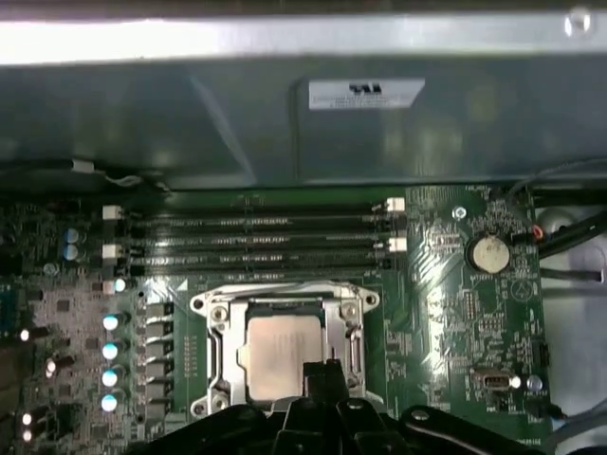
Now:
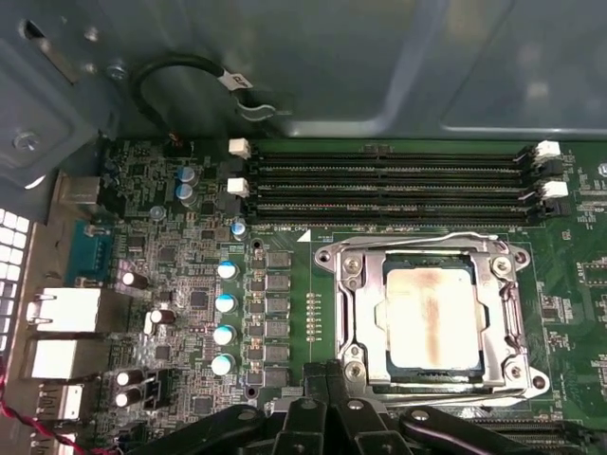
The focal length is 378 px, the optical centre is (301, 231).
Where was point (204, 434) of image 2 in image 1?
on the gripper
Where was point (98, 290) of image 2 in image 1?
out of view
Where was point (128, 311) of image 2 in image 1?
[33, 356]
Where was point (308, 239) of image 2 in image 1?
[185, 288]
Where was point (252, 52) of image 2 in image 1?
[91, 154]
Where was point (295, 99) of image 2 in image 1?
[156, 170]
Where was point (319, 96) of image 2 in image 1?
[177, 168]
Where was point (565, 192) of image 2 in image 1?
[404, 248]
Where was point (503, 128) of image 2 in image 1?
[362, 179]
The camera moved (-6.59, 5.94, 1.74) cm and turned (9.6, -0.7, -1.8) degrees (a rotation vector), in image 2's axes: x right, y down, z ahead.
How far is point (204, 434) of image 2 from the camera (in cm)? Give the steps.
Match in image 1: it moves with the camera, so can't triangulate
Depth ≈ 9.5 cm
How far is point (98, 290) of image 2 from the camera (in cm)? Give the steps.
Match in image 1: out of view, so can't triangulate
Depth ≈ 14.6 cm
